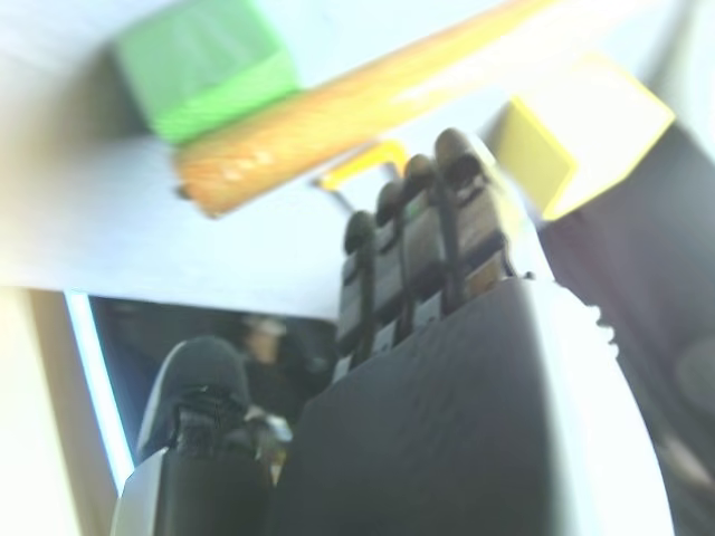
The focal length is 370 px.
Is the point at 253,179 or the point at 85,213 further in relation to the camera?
the point at 85,213

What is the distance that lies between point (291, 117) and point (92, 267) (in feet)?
0.735

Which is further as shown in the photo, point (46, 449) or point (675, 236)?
point (675, 236)

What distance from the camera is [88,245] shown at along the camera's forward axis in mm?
250

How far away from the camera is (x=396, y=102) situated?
154 millimetres

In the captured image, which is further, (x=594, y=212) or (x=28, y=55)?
(x=594, y=212)

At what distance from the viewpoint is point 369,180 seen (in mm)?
356

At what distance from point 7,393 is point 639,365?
44.54 inches

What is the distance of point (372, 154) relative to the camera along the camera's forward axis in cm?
31.4

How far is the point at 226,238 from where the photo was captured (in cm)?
32.1

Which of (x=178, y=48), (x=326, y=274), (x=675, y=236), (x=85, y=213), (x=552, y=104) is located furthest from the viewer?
(x=675, y=236)

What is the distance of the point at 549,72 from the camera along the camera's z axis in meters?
0.360

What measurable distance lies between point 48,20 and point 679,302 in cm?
101.9

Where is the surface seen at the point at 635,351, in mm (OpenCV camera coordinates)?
(588, 154, 854)

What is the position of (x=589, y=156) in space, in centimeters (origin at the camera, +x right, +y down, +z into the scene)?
(18.6, -11.5, 33.0)

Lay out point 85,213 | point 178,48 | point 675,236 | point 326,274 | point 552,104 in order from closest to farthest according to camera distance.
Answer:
1. point 178,48
2. point 85,213
3. point 552,104
4. point 326,274
5. point 675,236

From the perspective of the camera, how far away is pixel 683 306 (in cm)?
78.2

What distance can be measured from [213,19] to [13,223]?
0.173 m

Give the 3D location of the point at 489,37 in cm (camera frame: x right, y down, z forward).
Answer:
(4.6, -10.7, 15.9)

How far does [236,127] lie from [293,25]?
0.294 ft

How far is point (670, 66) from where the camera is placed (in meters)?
0.456

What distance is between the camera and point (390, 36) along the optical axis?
0.746 feet

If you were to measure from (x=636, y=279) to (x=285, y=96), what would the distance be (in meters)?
0.938
